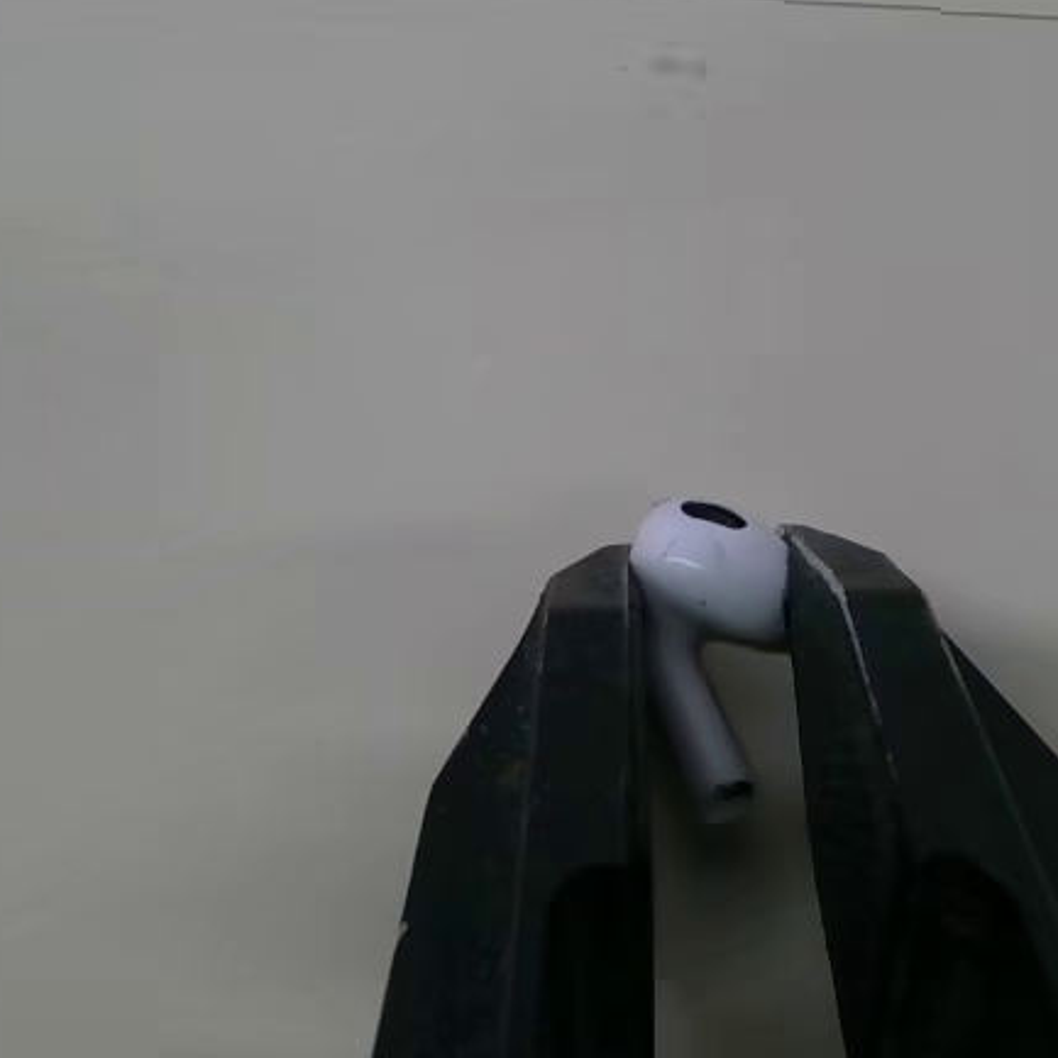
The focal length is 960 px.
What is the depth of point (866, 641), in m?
0.072
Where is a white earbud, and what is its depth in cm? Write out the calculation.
Location: (709, 597)
Endpoints: (709, 504), (709, 822)
Size in the image = 822 - 504 = 318 px
True size ~ 3.0 cm
Depth = focal length * true size / size in the image = 960 * 3.0 / 318 = 9.1 cm
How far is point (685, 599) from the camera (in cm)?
9.0
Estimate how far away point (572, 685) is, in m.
0.070
